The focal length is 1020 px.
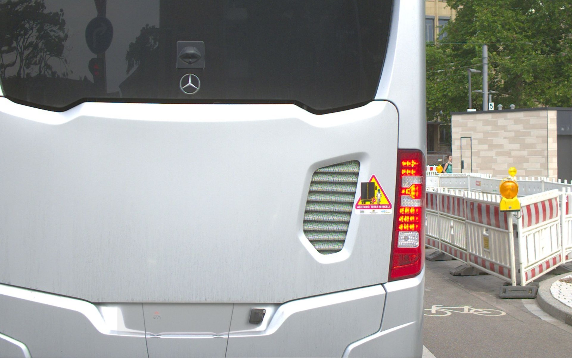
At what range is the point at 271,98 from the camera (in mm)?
5184

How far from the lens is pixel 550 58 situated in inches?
2863

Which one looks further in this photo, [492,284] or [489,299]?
[492,284]

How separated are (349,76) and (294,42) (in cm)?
33

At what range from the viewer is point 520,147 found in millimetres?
29618

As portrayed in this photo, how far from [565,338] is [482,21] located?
238 feet

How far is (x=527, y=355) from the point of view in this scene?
8077 millimetres

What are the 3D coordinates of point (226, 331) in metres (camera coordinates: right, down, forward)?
(-0.29, 0.79, 5.19)

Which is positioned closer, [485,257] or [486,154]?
[485,257]

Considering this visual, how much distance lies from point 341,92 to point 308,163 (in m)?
0.45

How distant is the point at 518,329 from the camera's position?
30.8 feet

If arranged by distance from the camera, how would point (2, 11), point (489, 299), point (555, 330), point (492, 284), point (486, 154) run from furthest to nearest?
1. point (486, 154)
2. point (492, 284)
3. point (489, 299)
4. point (555, 330)
5. point (2, 11)

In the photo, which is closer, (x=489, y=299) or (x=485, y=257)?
(x=489, y=299)

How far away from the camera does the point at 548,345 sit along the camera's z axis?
8.51 meters

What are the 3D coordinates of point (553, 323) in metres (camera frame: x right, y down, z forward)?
(2.56, 1.40, 9.69)

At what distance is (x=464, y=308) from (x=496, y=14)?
218 feet

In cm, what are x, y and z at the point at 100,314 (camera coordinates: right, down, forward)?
(-93, 71, 521)

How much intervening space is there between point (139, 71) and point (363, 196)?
130 cm

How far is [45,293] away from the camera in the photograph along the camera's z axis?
16.9 feet

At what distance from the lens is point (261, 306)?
5185 millimetres

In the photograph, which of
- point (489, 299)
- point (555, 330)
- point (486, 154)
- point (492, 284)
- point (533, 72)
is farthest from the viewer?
point (533, 72)

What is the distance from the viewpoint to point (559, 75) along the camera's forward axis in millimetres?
74991

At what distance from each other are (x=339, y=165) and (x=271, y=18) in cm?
82
